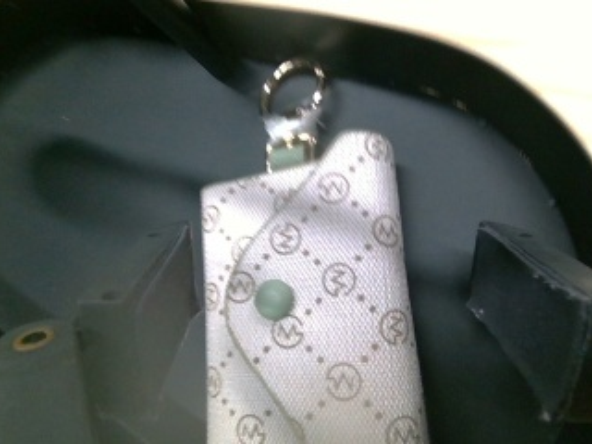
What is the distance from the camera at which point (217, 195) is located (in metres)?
0.127

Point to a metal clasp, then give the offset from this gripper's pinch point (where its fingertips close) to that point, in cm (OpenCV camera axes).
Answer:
(293, 91), offset (-1.0, -5.5, 3.6)

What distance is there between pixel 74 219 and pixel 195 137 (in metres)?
0.067

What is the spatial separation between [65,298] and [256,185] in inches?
4.21

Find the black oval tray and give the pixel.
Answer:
(45, 185)

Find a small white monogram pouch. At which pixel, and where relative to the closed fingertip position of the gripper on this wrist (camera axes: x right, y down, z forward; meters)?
[322,306], offset (-0.002, 0.015, -0.010)

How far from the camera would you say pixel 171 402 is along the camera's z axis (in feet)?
0.460

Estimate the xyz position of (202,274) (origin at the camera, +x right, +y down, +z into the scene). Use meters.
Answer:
(-0.033, 0.019, 0.144)

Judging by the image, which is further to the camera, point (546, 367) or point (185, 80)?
point (185, 80)

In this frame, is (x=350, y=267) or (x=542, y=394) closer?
(x=542, y=394)

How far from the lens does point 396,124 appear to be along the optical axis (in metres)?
0.131

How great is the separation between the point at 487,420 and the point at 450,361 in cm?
1.7

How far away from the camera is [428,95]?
12.8 centimetres

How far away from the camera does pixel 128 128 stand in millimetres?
177

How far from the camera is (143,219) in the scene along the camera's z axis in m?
0.163

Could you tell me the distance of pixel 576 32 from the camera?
12.2 centimetres

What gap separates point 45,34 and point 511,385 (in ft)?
0.820

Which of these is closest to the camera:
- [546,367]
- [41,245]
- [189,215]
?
[546,367]

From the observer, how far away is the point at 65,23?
0.641 feet

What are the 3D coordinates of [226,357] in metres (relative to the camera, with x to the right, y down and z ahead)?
(-0.020, 0.038, 0.113)
